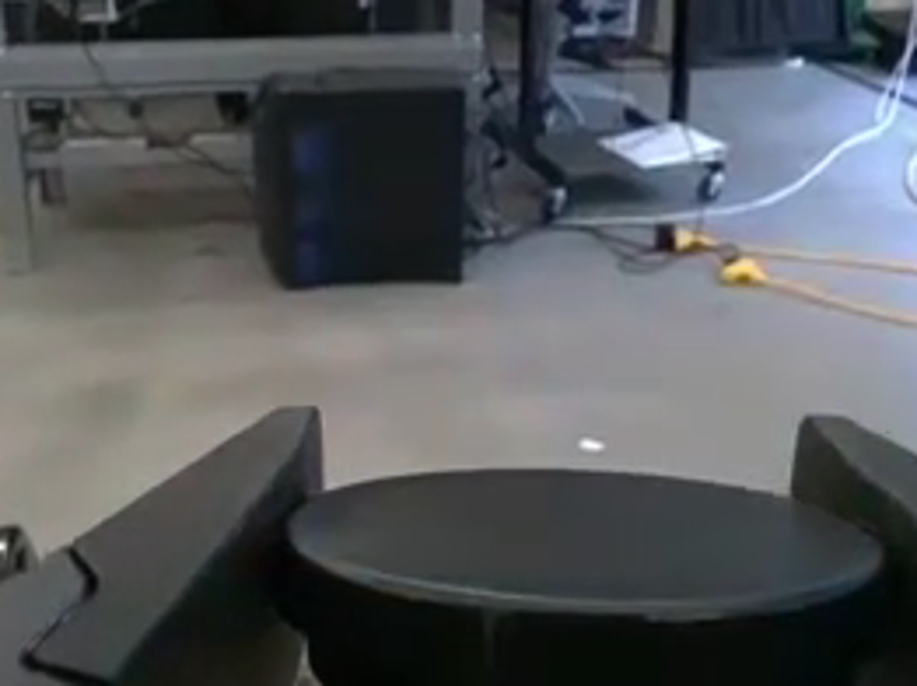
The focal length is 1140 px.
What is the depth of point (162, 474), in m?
1.95
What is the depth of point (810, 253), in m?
2.97
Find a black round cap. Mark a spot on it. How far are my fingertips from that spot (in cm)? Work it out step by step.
Where the fingertips would meet: at (553, 462), depth ≈ 11.0 cm
Black round cap: at (565, 617), depth ≈ 7.2 cm
Ahead = object depth - fingertip depth = 7.2 - 11.0 = -3.8 cm
Right of the fingertips ≈ -0.3 cm
Down from the fingertips ≈ 0.3 cm
Straight-line distance = √(ahead² + right² + down²) = √((-3.8)² + (-0.3)² + 0.3²) = 3.8 cm
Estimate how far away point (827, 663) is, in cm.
7.4
